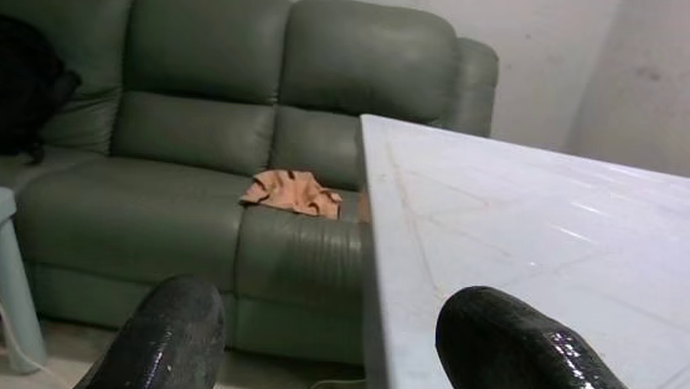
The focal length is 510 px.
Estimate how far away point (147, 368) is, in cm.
6.7
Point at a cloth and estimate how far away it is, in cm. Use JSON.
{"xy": [289, 192], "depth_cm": 127.0}
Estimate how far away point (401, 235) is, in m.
0.41
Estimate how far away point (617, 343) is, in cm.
30.8
